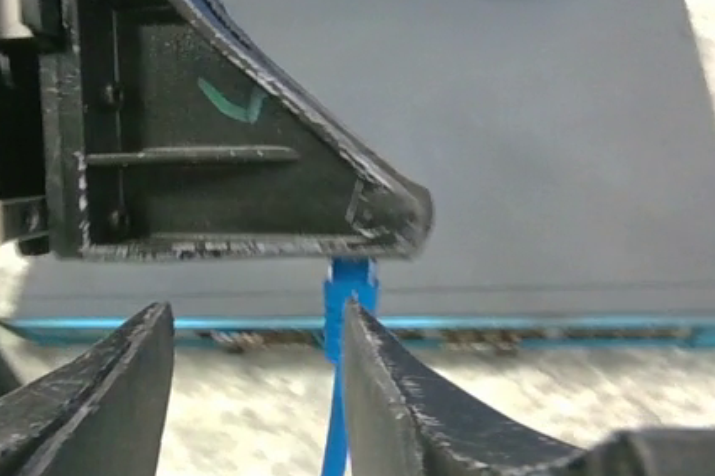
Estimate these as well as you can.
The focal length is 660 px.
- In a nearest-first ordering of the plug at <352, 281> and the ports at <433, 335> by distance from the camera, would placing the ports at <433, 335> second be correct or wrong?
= correct
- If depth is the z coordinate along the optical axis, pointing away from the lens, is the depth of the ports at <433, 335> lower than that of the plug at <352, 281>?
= no
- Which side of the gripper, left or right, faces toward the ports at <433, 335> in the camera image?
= right
